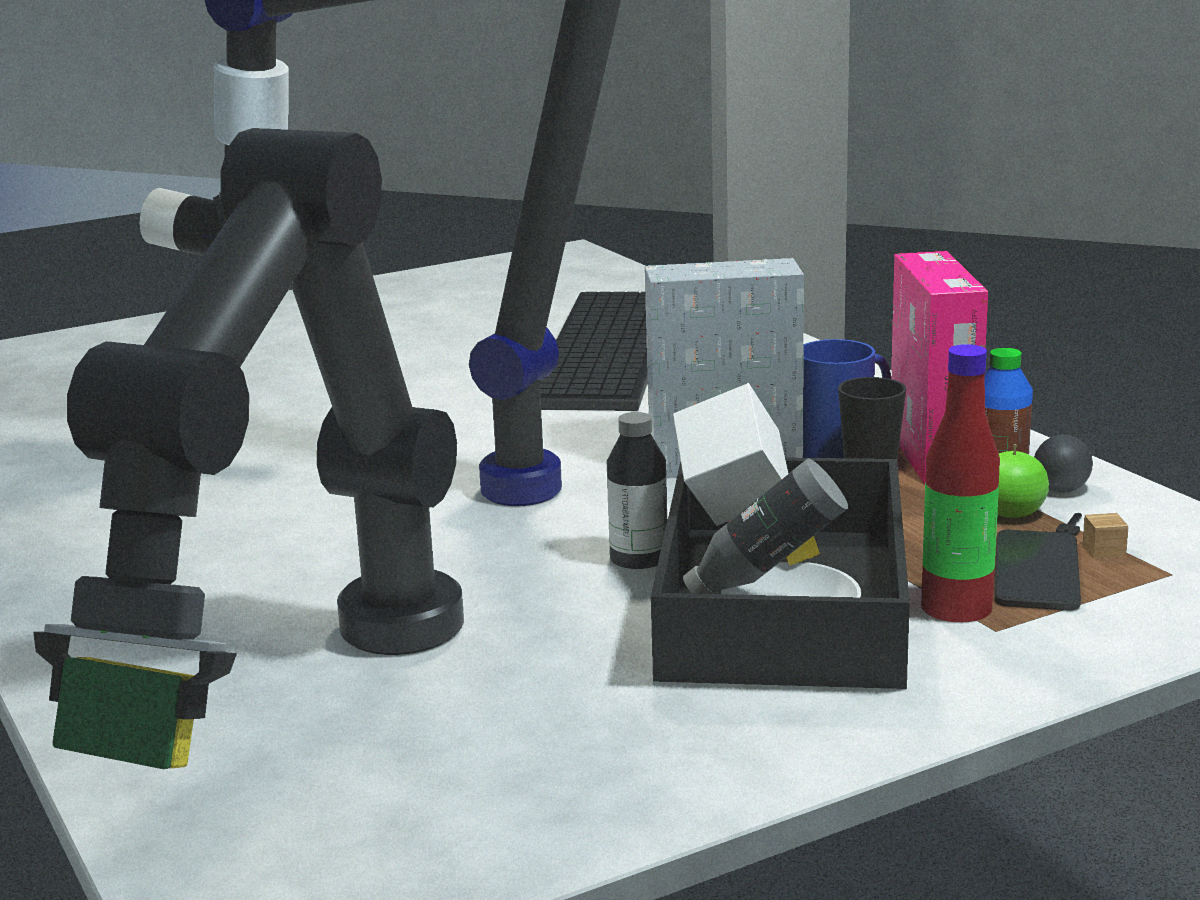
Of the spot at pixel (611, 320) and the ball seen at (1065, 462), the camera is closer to the ball seen at (1065, 462).
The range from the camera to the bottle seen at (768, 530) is 1.44 m.
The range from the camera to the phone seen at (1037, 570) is 1.55 m.
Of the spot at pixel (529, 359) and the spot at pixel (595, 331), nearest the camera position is the spot at pixel (529, 359).
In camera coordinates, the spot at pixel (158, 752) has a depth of 1.13 m.
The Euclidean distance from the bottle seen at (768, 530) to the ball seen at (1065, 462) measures 0.41 m.
